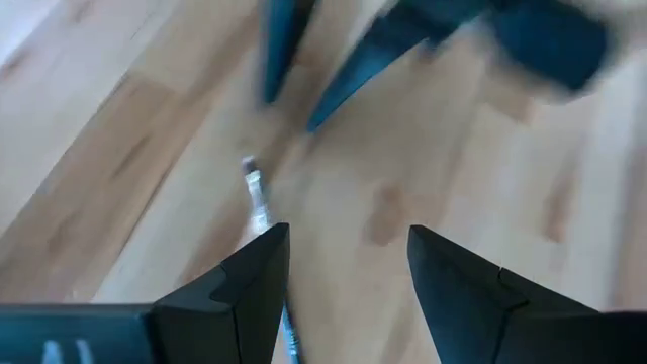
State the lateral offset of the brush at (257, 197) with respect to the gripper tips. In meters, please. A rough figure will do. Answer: Left by 0.05 m
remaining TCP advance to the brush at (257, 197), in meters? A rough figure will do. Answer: 0.06 m
